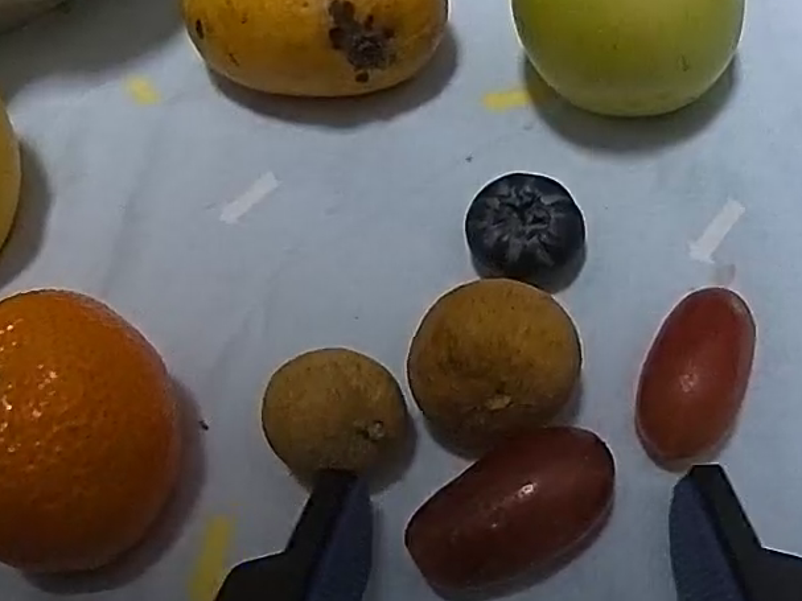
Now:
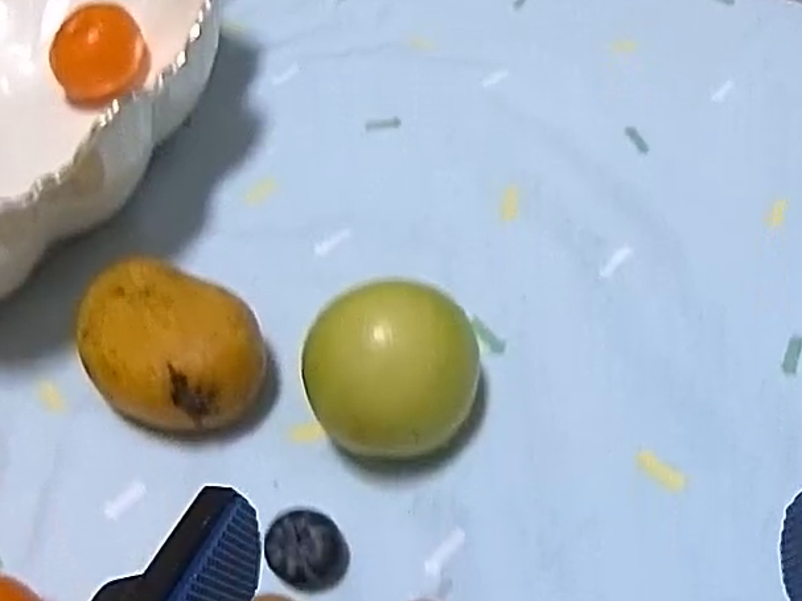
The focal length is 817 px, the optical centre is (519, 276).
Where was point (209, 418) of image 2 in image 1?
[379, 69]
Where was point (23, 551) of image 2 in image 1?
[101, 277]
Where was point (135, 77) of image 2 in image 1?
out of view
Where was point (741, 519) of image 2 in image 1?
out of view
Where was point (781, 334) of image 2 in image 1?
out of view
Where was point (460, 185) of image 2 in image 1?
out of view
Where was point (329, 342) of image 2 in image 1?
out of view
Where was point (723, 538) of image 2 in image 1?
out of view
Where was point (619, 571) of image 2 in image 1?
out of view
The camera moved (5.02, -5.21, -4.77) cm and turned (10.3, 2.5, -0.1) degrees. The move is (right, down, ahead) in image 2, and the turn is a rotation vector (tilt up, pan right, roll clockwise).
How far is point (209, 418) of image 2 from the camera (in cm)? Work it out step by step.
Match in image 1: (379, 69)
Lens distortion: too large to triangulate
Estimated depth ≈ 21.0 cm
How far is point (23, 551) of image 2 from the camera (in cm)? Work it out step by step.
Match in image 1: (101, 277)
Lens distortion: too large to triangulate
Estimated depth ≈ 19.5 cm
